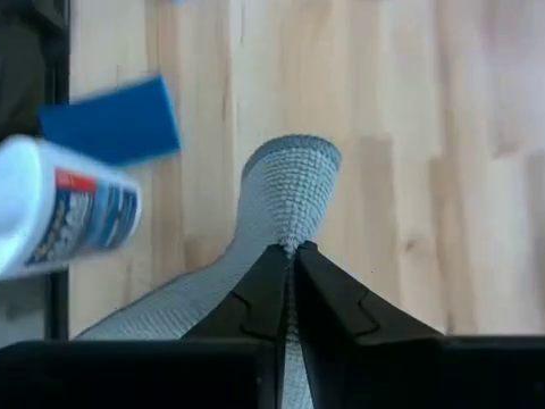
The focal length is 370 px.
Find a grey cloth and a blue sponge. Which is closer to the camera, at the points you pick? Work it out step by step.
Grey cloth: at (293, 165), depth: about 12.1 cm
Blue sponge: at (117, 126), depth: about 30.7 cm
Depths: 12.1 < 30.7
Closer to the camera: grey cloth
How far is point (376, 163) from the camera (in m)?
0.32
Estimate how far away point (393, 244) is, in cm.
31.0
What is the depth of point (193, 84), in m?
0.32
